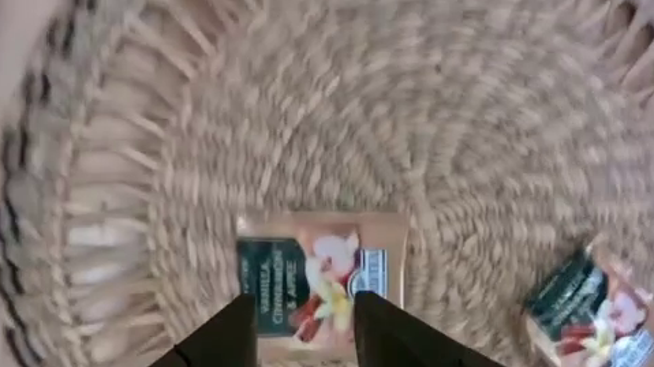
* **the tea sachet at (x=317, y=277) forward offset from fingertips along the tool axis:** 79 mm
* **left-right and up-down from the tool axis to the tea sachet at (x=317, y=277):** right by 10 mm, down by 27 mm
